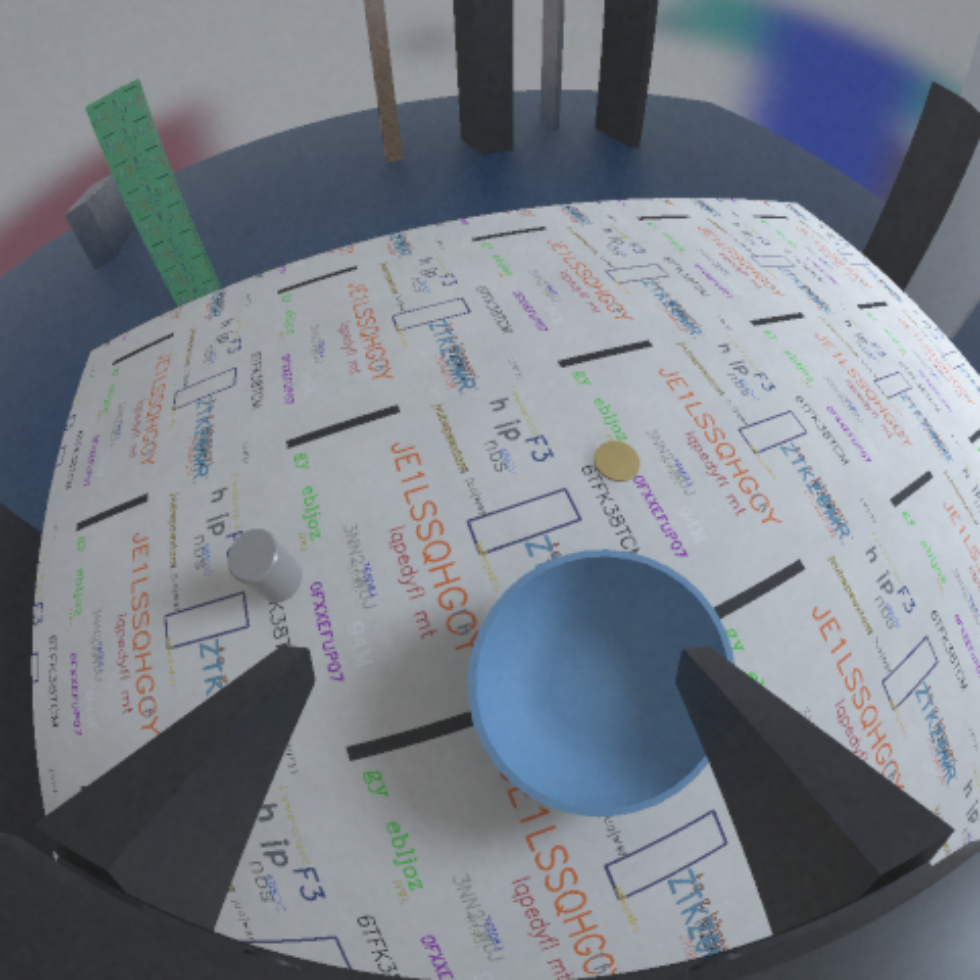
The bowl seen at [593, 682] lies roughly 9.6 cm from the fingertips.
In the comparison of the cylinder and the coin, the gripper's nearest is the cylinder.
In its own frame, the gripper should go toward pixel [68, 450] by 33.1 cm left and 3.6 cm up.
